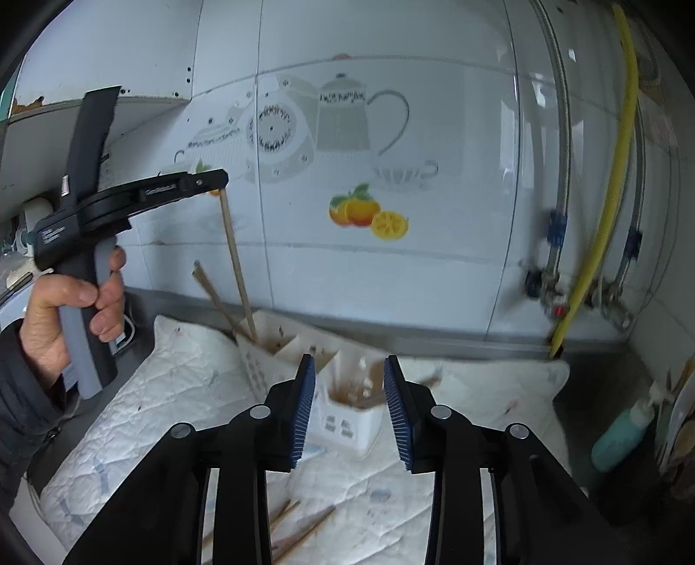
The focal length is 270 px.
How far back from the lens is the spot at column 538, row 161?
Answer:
228 millimeters.
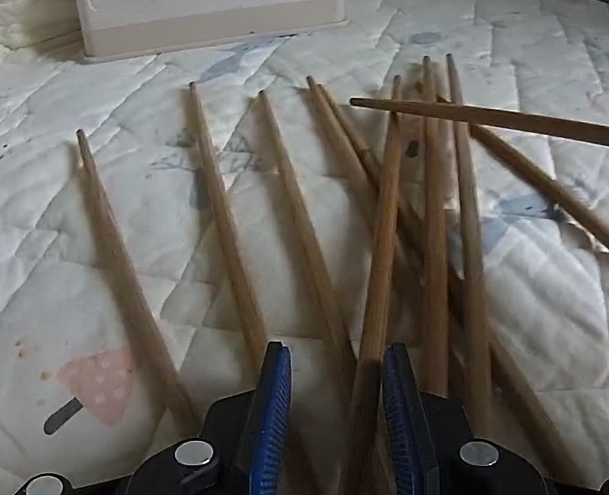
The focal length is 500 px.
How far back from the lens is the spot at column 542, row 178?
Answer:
198 millimeters.
